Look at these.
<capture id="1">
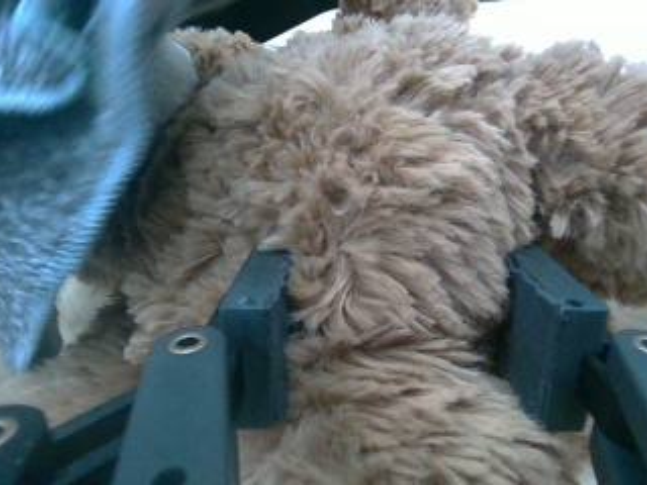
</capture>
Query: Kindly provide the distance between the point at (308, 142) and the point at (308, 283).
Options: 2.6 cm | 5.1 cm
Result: 2.6 cm
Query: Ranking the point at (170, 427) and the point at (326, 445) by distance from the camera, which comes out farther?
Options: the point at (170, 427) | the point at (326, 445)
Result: the point at (326, 445)
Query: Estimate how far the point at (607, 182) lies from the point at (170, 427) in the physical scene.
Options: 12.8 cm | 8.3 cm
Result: 8.3 cm
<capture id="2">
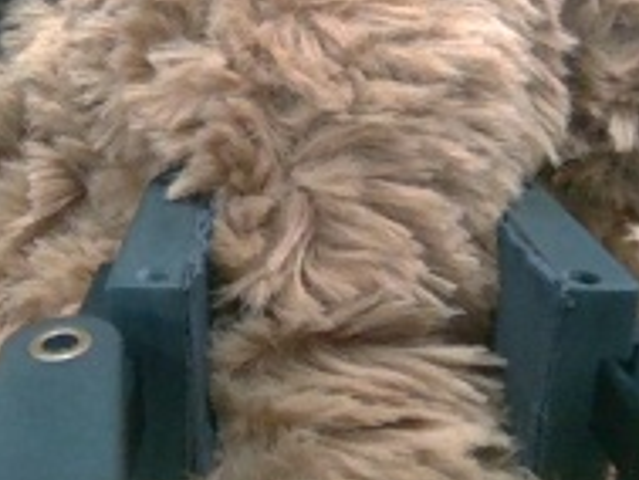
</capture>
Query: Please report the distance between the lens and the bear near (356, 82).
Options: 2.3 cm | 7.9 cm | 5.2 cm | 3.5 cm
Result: 7.9 cm
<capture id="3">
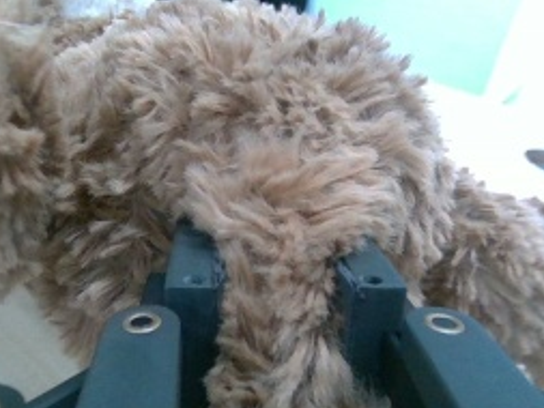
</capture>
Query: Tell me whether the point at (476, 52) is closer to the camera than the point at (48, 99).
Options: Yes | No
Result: No
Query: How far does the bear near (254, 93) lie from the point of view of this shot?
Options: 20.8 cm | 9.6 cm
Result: 9.6 cm
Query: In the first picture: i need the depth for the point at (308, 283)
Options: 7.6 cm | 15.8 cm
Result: 7.6 cm
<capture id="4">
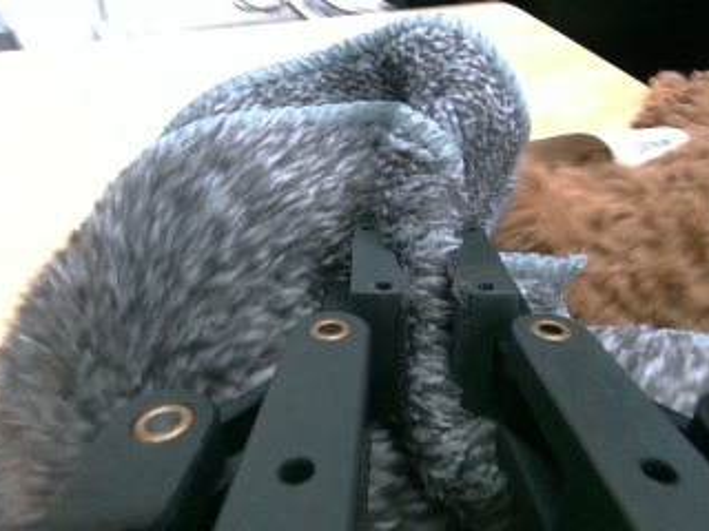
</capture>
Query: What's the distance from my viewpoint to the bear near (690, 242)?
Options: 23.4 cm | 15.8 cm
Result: 15.8 cm
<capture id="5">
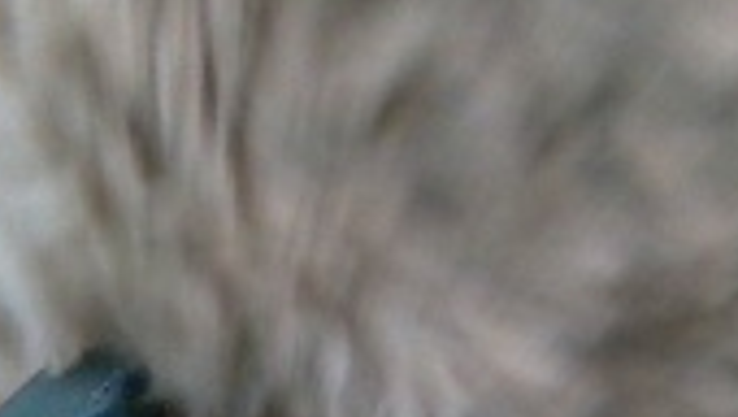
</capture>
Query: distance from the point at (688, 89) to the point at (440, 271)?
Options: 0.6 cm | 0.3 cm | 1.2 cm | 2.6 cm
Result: 2.6 cm
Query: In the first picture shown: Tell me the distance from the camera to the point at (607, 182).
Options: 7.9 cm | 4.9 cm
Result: 7.9 cm
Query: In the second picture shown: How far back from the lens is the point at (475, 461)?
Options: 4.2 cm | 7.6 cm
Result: 7.6 cm
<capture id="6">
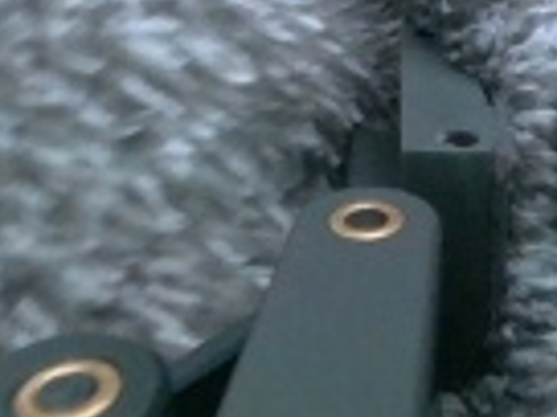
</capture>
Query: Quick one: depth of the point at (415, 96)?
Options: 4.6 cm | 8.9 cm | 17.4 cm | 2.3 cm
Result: 8.9 cm
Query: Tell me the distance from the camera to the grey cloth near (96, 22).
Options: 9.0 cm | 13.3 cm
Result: 9.0 cm
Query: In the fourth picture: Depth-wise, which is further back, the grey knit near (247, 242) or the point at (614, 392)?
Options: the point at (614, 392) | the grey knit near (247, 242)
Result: the grey knit near (247, 242)
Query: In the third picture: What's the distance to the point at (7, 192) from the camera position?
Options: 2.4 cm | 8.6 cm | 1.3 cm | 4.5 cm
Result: 8.6 cm
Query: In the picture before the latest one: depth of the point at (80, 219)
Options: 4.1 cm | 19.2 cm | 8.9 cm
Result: 8.9 cm
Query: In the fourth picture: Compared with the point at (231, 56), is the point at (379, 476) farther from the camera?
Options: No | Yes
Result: No
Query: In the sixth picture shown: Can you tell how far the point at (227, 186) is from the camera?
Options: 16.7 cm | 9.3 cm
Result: 9.3 cm
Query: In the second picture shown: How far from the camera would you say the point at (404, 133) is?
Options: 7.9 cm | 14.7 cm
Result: 7.9 cm
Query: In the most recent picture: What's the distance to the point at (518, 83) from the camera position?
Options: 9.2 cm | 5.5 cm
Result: 9.2 cm
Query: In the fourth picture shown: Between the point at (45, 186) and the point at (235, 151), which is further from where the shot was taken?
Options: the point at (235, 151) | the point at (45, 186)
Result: the point at (45, 186)
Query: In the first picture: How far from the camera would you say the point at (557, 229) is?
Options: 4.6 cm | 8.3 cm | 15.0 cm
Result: 8.3 cm
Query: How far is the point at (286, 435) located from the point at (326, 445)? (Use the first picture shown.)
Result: 0.7 cm.
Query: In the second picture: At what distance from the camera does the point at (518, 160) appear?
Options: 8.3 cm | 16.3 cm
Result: 8.3 cm
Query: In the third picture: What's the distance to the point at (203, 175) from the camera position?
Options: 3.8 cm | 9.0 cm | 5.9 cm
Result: 9.0 cm
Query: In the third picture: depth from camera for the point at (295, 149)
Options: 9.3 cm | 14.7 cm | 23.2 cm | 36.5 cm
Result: 9.3 cm
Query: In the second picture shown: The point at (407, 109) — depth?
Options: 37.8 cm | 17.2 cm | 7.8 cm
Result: 7.8 cm
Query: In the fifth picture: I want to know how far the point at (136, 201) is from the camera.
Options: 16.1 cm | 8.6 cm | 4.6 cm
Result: 8.6 cm
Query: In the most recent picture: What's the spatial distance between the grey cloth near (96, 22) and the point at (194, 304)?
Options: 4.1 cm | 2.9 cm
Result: 2.9 cm
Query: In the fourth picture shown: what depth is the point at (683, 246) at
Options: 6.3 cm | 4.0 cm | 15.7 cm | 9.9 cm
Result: 15.7 cm
